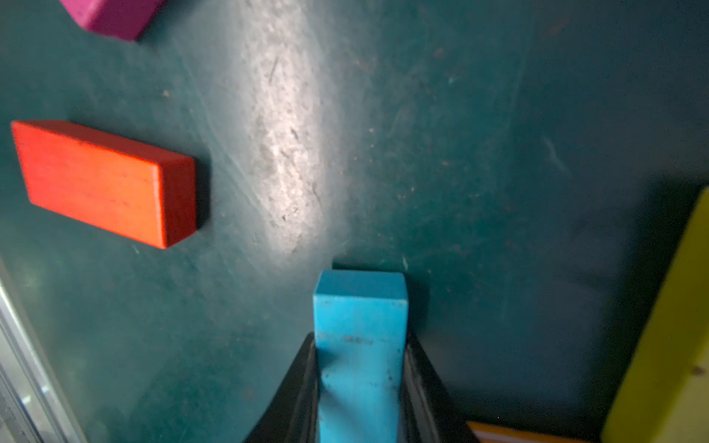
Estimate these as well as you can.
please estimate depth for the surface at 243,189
Depth: 3.6 inches.
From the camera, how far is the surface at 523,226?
The camera is 3.0 inches from the surface at 523,226.
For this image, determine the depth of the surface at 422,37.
The camera is 2.7 inches from the surface at 422,37.
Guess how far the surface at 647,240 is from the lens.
Somewhere near 2.8 inches.
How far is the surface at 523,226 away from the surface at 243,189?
That's roughly 3.7 inches.
